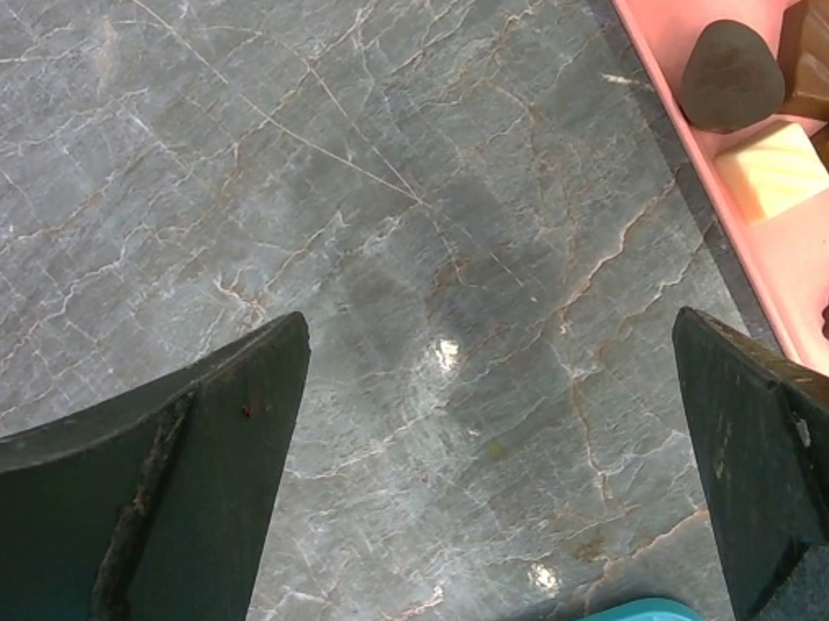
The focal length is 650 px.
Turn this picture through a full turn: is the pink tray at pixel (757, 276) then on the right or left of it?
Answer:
Right
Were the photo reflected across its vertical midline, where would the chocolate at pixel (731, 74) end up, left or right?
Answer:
Left
